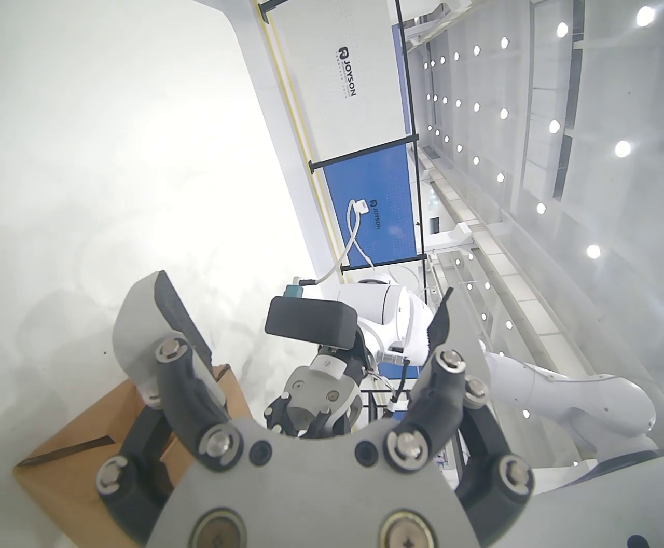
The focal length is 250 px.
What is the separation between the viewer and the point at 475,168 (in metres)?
5.833

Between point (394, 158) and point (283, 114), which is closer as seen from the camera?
point (283, 114)

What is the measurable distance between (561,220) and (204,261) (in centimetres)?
605.2

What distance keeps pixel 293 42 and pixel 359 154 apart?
1149 mm

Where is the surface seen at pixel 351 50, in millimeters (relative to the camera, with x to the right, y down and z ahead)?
(299, -1979, 2056)

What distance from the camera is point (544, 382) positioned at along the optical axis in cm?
42.5

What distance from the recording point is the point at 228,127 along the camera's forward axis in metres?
0.309

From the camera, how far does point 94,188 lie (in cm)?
15.2

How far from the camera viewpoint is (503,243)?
553.4cm

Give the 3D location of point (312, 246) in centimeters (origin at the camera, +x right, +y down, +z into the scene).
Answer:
(-5.2, -32.6, 251.2)

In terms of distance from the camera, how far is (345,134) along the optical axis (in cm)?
249.0

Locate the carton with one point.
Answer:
[77, 456]

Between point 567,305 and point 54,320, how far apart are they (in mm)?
6391

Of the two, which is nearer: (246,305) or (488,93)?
(246,305)

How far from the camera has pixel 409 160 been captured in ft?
8.548

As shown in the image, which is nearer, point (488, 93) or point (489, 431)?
point (489, 431)

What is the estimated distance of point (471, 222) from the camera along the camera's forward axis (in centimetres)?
590.9

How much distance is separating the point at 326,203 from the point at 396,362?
9.704 feet
